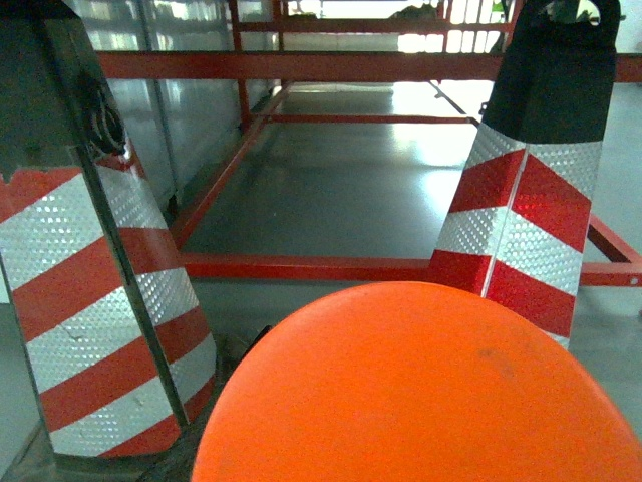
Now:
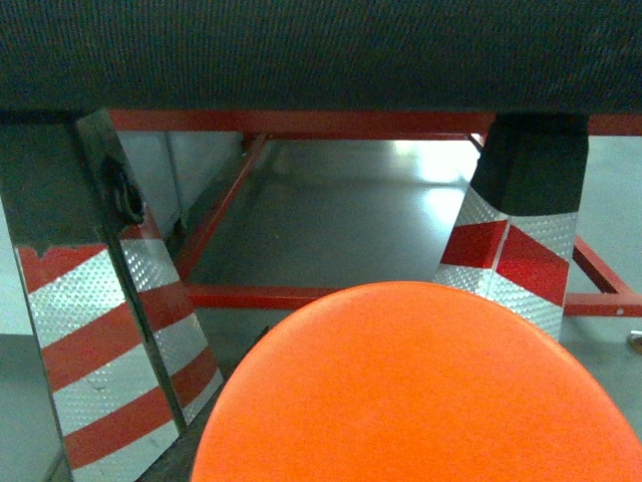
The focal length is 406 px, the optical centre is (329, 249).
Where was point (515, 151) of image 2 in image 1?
[534, 69]
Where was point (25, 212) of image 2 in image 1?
out of view
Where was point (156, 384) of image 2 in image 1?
[139, 333]
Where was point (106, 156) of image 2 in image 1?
[82, 71]
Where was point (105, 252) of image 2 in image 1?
[80, 177]
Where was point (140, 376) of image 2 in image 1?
[122, 324]
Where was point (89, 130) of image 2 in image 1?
[60, 34]
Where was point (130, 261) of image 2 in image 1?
[109, 191]
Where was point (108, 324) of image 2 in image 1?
[85, 262]
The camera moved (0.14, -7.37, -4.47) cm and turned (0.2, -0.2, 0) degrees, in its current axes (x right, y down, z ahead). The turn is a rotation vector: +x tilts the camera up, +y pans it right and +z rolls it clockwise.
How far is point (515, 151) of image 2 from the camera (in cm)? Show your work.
Match in image 1: (534, 69)
Lens distortion: small
With the camera's turn undone = (534, 69) rotated by (-0.2, 0.2, 0) degrees = (535, 70)
Shift in y = 70 - 151 = -81 px
Pixels from centre = 70 - 249 = -179 px
Depth = (focal length * move down - pixels from centre * move ahead) / shift = (406 * (-7.37) - (-179) * (-4.47)) / (-81) = (-2992.22 - 800.13) / (-81) = -3792.35 / (-81) = 46.8 cm
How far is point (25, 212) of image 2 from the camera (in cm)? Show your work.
Match in image 1: out of view, so can't triangulate
Depth by eye: about 42.2 cm
